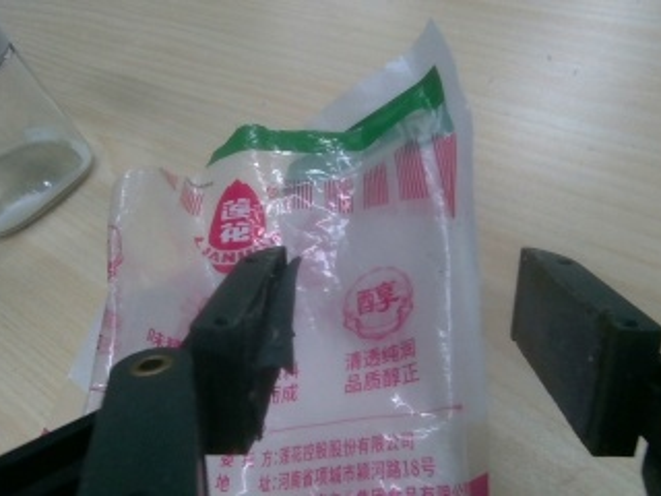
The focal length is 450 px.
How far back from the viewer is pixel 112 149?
26.5cm

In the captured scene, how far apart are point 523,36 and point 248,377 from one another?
284mm

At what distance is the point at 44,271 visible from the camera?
0.216 m

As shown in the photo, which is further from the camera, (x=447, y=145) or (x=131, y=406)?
(x=447, y=145)

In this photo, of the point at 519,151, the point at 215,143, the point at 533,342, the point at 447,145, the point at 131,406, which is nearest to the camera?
the point at 131,406

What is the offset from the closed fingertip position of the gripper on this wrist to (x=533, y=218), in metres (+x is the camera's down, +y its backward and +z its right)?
(-0.019, -0.075, 0.071)

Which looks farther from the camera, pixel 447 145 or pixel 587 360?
pixel 447 145

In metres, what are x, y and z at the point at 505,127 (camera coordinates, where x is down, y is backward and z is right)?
(-0.062, -0.224, 0.089)

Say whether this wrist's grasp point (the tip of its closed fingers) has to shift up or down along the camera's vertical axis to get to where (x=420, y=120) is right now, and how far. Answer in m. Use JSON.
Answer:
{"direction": "up", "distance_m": 0.046}

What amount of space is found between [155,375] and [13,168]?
20.7 centimetres

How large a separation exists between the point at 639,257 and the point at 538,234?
0.126 ft

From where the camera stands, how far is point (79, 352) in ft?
0.612

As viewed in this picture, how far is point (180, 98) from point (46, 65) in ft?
0.450

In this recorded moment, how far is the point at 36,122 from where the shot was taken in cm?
22.2

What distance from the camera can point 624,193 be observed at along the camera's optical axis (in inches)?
7.34

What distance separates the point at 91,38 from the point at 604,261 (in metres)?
0.388

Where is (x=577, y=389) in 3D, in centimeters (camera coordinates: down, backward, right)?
(2.4, -7.3, 4.2)

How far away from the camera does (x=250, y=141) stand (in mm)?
156

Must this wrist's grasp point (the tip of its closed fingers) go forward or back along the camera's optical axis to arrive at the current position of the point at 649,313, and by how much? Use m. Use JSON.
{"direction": "forward", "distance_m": 0.041}

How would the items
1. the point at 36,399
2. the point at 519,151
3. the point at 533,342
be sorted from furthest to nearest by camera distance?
the point at 519,151 → the point at 36,399 → the point at 533,342

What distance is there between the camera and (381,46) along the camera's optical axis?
0.287 metres

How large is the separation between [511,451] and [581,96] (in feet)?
0.619

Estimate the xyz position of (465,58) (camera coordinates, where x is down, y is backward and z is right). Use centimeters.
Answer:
(-11.4, -26.5, 8.2)

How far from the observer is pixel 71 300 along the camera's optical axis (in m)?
0.203

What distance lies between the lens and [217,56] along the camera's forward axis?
12.27 inches

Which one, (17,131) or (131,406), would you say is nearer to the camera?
(131,406)

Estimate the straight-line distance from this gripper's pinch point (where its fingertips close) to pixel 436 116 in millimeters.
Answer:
53
